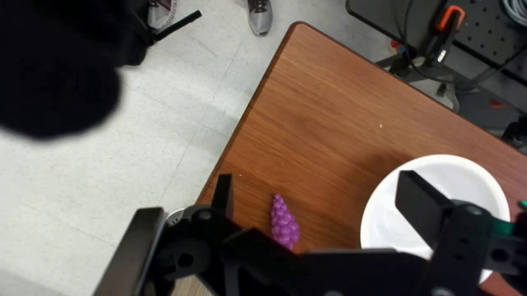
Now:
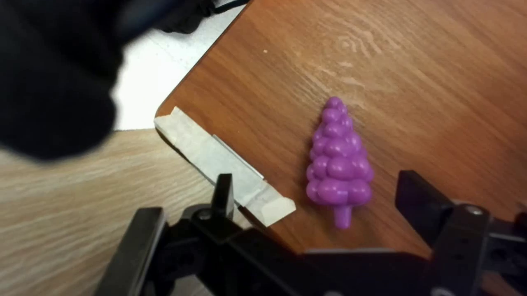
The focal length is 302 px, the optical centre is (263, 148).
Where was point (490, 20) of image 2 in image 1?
[337, 144]
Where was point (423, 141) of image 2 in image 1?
[319, 203]
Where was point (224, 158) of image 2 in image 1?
hidden
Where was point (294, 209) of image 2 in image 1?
hidden
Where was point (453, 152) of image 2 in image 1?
[332, 205]
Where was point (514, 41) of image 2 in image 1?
[348, 151]
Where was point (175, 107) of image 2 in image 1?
hidden
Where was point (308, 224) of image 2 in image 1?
hidden
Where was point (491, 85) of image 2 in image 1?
[342, 172]
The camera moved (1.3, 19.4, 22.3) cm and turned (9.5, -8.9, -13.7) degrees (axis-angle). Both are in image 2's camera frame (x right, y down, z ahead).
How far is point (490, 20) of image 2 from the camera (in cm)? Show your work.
In image 1: (337, 144)
Lens distortion: small
With the camera's turn undone = (337, 144) rotated by (-9.5, 8.9, 13.7) degrees = (383, 220)
Shift in y = 220 - 20 = 200 px
Pixels from centre = 220 - 148 = 72 px
Depth = (focal length * move down - pixels from centre * move ahead) / shift = (302 * 19.4 - 72 * 22.3) / 200 = (5858.8 - 1605.6) / 200 = 4253.2 / 200 = 21.3 cm
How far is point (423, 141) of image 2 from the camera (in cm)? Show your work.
In image 1: (319, 203)
Lens distortion: small
With the camera's turn undone = (319, 203) rotated by (-9.5, 8.9, 13.7) degrees = (351, 279)
Shift in y = 279 - 141 = 138 px
Pixels from centre = 279 - 148 = 131 px
Depth = (focal length * move down - pixels from centre * move ahead) / shift = (302 * 19.4 - 131 * 22.3) / 138 = (5858.8 - 2921.3) / 138 = 2937.5 / 138 = 21.3 cm
